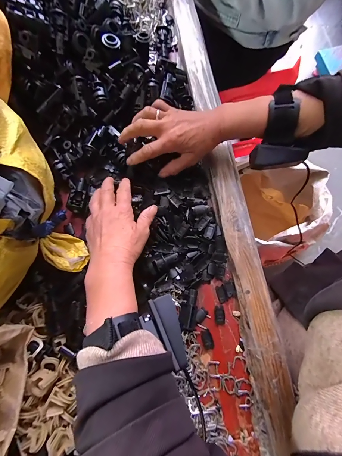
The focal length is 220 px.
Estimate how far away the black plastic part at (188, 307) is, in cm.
30.1
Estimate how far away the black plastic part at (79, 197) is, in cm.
34.9
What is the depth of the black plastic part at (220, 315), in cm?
31.0
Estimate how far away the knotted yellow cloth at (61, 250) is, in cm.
31.4
